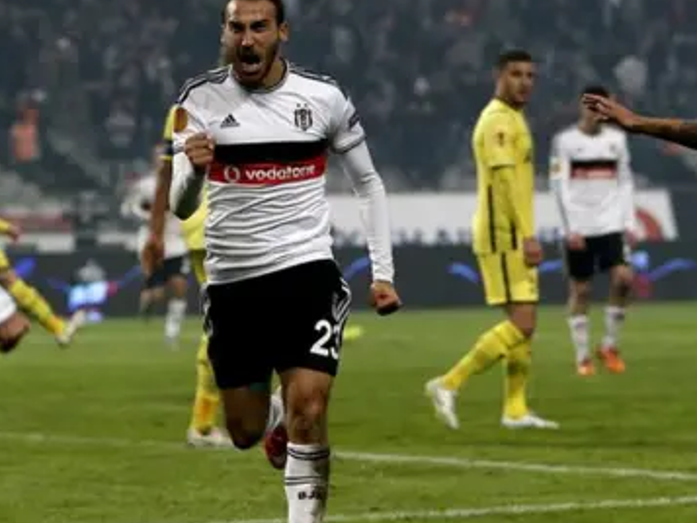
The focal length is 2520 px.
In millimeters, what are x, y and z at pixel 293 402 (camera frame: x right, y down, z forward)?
(-201, 521, 9271)

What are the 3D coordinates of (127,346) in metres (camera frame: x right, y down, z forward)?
(-2.35, 0.91, 26.88)

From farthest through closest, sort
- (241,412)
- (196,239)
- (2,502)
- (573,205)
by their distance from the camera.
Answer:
(573,205)
(196,239)
(2,502)
(241,412)

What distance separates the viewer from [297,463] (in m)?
9.14

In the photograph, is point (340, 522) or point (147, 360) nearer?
point (340, 522)

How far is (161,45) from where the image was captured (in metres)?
40.5

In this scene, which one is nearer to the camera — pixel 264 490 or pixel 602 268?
pixel 264 490

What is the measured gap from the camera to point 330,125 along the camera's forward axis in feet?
32.0

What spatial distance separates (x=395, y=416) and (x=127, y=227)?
18.9m

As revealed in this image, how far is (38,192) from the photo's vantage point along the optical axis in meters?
36.7

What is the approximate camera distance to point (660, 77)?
43.7 meters

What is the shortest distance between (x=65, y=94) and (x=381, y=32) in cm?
617

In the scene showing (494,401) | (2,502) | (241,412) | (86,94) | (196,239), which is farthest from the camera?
(86,94)

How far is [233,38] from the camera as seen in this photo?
9605 millimetres

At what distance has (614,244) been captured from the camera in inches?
893

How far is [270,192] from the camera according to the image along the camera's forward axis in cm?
974

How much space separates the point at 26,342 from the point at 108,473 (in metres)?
14.7

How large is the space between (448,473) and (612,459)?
122cm

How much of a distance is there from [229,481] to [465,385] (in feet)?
25.0

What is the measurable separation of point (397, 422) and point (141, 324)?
1510 cm

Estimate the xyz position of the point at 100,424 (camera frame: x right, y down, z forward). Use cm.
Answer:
(-168, 110, 1705)

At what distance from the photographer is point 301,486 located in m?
9.07

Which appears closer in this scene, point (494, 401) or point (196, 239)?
point (196, 239)
